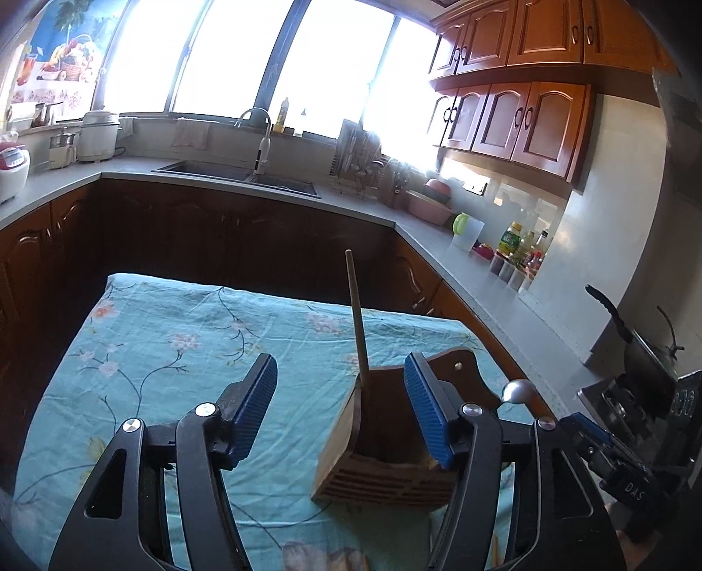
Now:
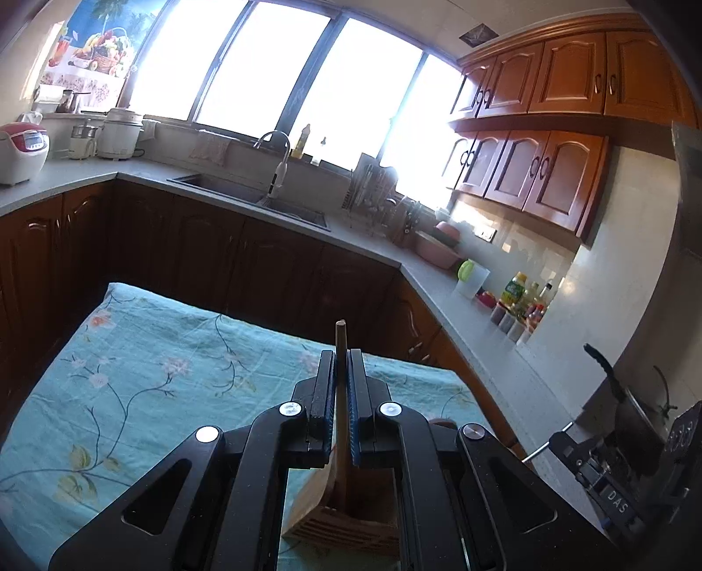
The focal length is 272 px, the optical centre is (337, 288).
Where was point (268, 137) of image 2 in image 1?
[247, 115]
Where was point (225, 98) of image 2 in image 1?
[199, 84]
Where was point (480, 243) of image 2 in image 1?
[471, 197]
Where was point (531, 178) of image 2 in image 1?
[516, 128]
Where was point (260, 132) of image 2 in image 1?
[239, 112]
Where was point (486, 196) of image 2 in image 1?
[473, 149]
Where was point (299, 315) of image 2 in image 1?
[299, 285]
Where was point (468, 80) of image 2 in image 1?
[444, 39]
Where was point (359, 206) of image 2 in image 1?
[347, 171]
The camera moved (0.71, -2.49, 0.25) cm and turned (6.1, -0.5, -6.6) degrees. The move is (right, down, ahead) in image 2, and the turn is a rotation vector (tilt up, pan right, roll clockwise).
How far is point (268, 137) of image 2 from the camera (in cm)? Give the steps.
Match in image 1: (247, 115)
Lens distortion: too large to triangulate
Depth ≈ 142.3 cm
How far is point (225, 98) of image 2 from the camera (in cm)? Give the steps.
Match in image 1: (199, 84)
Lens distortion: too large to triangulate
Depth ≈ 136.4 cm
